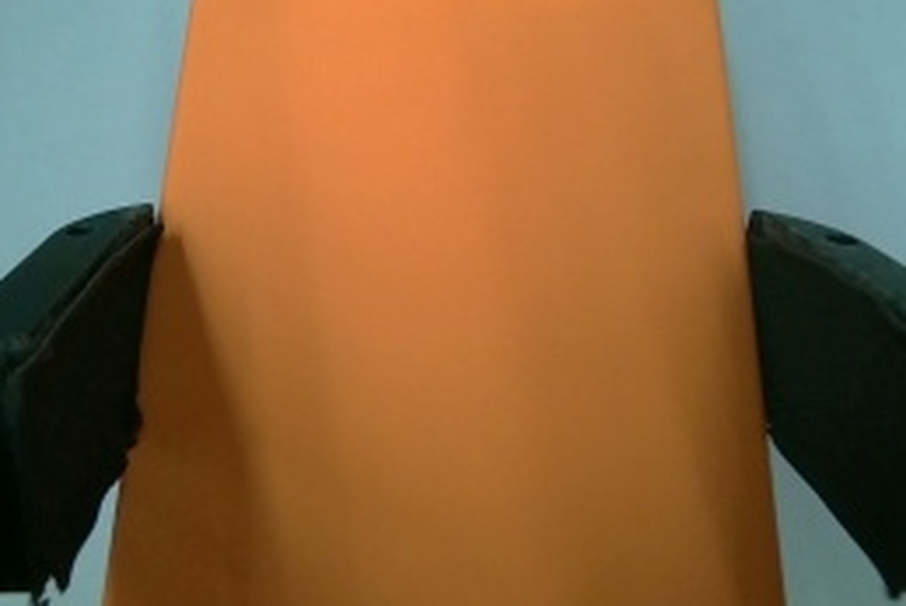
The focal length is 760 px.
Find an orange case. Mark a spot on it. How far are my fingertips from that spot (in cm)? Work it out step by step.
Where the fingertips would meet: at (430, 237), depth: about 11.2 cm
Orange case: at (456, 394), depth: about 8.0 cm
Ahead = object depth - fingertip depth = 8.0 - 11.2 = -3.2 cm
Right of the fingertips: about 0.0 cm
Down from the fingertips: about 1.5 cm
Total distance = sqrt(ahead^2 + right^2 + down^2) = sqrt((-3.2)^2 + 0.0^2 + 1.5^2) = 3.5 cm
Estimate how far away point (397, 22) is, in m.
0.093
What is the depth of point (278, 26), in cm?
9.3
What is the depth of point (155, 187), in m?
0.182
